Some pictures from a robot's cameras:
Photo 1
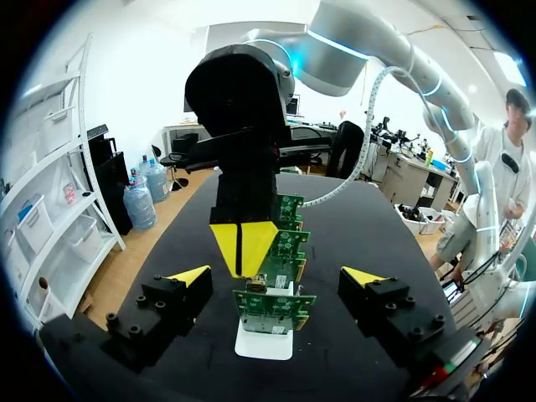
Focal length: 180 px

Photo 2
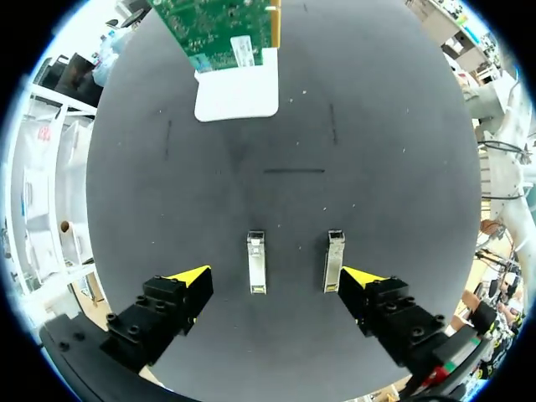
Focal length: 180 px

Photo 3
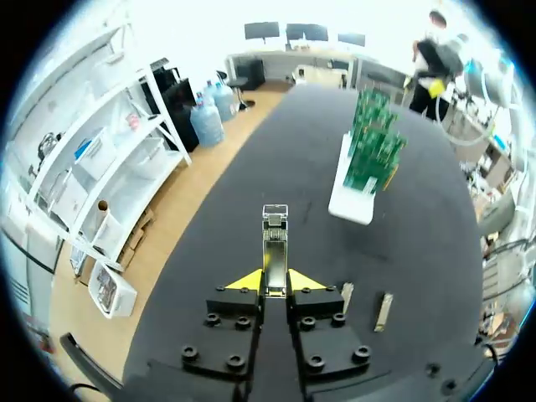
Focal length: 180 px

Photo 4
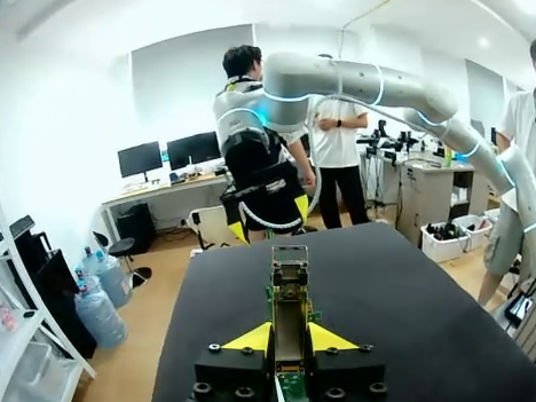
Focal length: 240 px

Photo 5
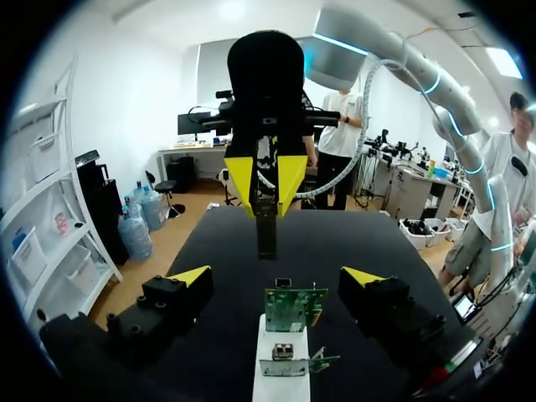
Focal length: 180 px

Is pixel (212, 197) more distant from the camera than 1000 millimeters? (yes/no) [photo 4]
Yes
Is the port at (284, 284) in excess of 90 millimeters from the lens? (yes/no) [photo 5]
Yes
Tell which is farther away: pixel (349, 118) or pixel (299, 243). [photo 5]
Pixel (349, 118) is further.
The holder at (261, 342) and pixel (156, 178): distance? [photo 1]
The distance is about 1926 millimeters.
